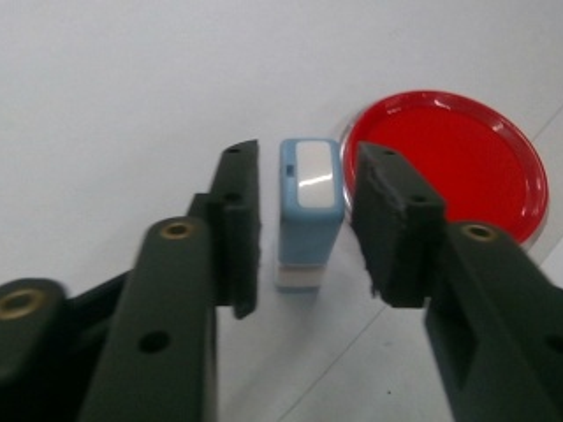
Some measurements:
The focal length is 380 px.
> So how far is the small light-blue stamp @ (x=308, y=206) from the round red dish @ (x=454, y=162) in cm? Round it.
8 centimeters
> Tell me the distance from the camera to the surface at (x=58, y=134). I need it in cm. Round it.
16 centimeters
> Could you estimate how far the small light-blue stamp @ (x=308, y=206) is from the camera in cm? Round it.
9 centimeters
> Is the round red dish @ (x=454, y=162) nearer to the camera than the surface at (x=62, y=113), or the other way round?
the round red dish @ (x=454, y=162)
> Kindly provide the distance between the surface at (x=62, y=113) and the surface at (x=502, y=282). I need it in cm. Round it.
18 centimeters
